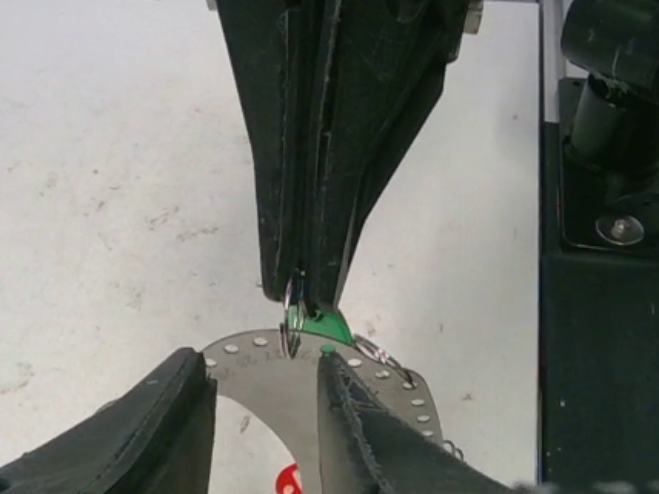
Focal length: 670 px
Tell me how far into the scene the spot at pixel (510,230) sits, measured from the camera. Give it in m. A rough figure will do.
0.47 m
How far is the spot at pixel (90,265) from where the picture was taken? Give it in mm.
453 mm
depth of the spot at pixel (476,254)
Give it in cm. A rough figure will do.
45 cm
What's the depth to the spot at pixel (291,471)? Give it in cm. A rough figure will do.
34 cm
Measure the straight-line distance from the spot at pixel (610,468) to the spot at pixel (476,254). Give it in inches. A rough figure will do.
6 in
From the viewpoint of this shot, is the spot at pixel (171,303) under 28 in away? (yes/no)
yes
